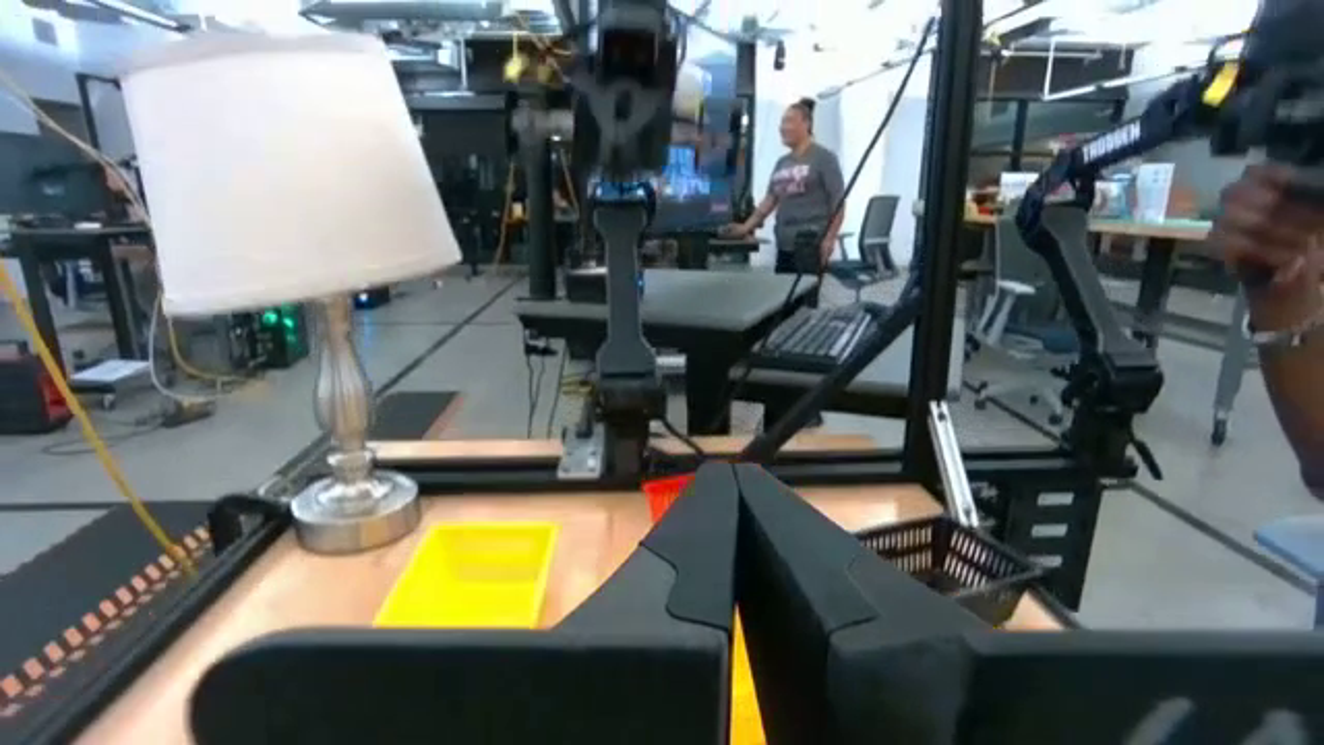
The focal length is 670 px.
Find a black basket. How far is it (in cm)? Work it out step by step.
Pixel: (967, 568)
Edge pixels: (898, 523), (1019, 598)
Apparent size = √((1019 - 898)² + (598 - 523)²) = 142 px
Real size ≈ 11.6 cm
Distance from the camera = focal length × real size / apparent size = 670 × 11.6 / 142 = 54.7 cm
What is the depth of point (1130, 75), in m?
4.882
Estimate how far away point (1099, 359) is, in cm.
82.8
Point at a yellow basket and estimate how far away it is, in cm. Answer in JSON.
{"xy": [470, 586], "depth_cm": 59.7}
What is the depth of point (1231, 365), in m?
3.470
